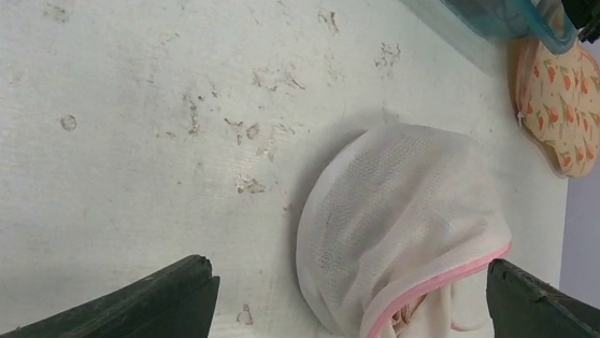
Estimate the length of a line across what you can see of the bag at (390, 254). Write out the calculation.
Real size ~ 13.9 cm
Edges: (314, 311), (491, 179)
Apparent size = sqrt((491 - 314)**2 + (311 - 179)**2) = 221 px
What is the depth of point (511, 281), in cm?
12.4
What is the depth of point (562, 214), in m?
0.76
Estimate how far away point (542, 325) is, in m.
0.10
